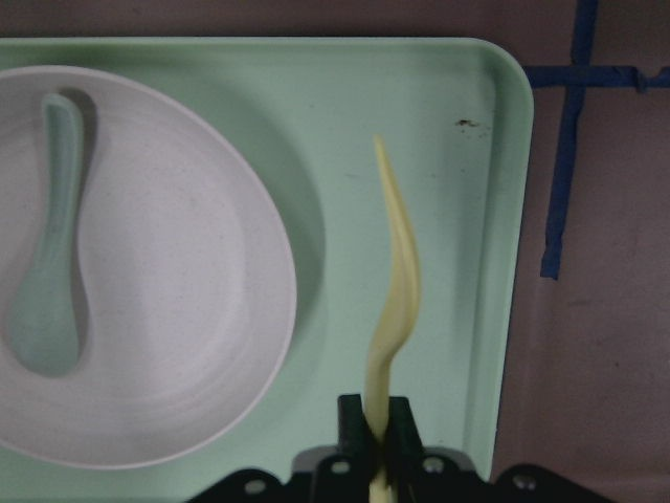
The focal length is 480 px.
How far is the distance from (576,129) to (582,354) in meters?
0.13

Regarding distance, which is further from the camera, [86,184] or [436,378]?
[436,378]

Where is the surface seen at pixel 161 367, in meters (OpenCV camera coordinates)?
(-0.099, 0.066, 0.266)

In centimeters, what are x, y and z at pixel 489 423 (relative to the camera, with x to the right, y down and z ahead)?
(8.7, 10.3, 28.4)

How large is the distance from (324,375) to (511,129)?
0.16m

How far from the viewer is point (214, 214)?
9.49 inches

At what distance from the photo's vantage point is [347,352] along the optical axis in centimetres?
27.0

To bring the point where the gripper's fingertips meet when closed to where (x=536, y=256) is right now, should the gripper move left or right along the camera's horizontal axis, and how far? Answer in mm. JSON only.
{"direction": "right", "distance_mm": 94}

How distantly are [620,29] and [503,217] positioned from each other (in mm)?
104

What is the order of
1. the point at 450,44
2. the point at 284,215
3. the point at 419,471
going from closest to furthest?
the point at 419,471 → the point at 450,44 → the point at 284,215

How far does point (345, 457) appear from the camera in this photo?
0.12m

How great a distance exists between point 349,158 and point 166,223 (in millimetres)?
97

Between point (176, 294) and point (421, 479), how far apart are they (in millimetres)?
181

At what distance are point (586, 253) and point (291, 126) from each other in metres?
0.17

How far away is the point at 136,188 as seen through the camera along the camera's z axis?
0.777ft

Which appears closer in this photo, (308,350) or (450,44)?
(450,44)

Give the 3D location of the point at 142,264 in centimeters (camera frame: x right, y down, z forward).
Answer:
(-10.2, 0.8, 24.8)

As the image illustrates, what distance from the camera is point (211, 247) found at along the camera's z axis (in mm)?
247

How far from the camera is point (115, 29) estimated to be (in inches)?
8.68

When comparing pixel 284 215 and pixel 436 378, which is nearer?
pixel 284 215

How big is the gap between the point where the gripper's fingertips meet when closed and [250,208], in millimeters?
123

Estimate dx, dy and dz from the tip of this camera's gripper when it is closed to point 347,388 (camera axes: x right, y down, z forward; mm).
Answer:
(-8, 20, 117)

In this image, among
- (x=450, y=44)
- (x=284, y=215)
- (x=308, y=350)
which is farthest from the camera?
(x=308, y=350)

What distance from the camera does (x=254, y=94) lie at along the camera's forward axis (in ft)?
0.75

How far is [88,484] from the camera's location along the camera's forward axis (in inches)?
11.30

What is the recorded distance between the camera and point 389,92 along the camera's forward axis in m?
0.23

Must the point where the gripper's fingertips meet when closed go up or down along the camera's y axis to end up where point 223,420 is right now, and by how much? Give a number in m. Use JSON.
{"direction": "down", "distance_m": 0.032}
